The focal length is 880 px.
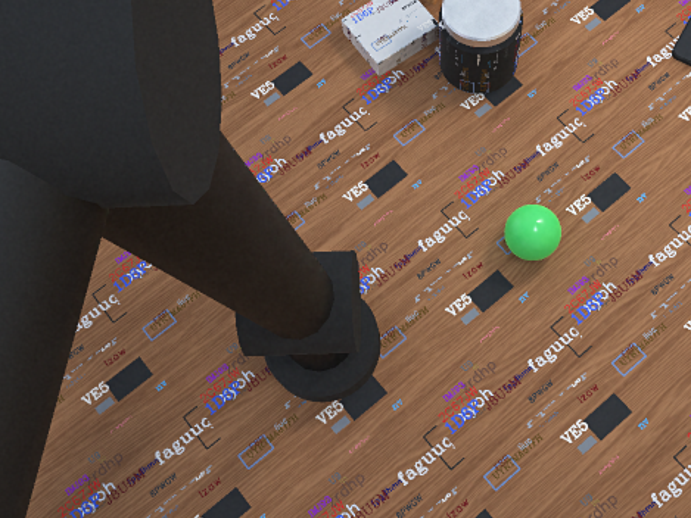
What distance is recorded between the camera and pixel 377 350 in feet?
2.784

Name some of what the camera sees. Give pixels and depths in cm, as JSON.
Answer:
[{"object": "ball", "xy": [532, 231], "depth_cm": 84.0}, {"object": "box", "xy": [391, 28], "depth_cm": 96.9}]

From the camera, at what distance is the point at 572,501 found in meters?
0.804

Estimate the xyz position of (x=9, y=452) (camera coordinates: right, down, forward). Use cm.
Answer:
(-9.1, 5.3, 24.6)

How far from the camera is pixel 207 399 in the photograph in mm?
877

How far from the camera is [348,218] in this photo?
0.926 meters

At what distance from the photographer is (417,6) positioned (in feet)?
3.201

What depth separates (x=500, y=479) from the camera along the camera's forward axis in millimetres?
819

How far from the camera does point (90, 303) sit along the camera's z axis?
92.6 cm

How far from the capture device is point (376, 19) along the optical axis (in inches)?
38.40
